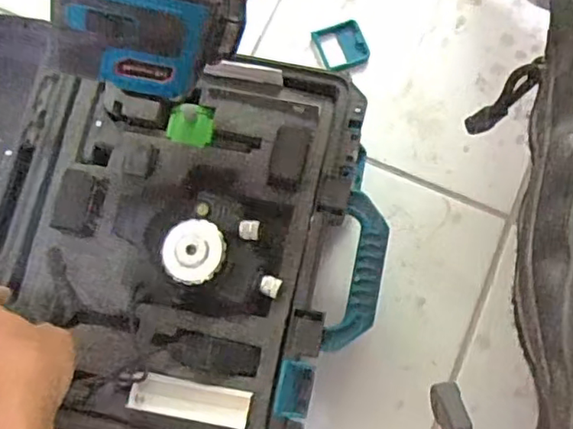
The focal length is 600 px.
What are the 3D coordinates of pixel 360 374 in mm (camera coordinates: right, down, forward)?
(67, 143, 538)

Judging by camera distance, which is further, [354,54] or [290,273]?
[354,54]

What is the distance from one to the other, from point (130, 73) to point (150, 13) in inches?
2.27

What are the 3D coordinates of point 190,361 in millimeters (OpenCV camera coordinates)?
(-76, 117, 478)

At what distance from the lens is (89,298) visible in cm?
49.5

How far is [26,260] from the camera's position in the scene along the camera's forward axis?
1.640 feet

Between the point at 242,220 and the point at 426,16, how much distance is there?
1.038 feet

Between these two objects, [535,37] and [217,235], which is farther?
[535,37]

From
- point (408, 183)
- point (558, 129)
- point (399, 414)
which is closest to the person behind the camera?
point (558, 129)

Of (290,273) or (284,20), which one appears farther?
(284,20)

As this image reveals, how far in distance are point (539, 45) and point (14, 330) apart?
0.555m

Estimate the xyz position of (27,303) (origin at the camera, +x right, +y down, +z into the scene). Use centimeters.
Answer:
(-21.1, 7.2, 48.8)

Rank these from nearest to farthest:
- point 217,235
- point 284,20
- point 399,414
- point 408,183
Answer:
point 217,235 → point 399,414 → point 408,183 → point 284,20

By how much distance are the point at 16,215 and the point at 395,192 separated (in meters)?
0.343

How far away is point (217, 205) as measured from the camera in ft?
1.629

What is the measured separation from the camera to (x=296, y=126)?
1.718 ft

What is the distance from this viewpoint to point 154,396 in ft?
1.479

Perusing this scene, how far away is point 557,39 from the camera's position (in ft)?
0.711

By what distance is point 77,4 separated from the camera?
36.6cm

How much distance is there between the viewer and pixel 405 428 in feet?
1.727

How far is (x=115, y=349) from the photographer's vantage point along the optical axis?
1.579 feet

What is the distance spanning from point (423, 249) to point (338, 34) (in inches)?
9.42

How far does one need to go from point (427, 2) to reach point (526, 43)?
110 millimetres
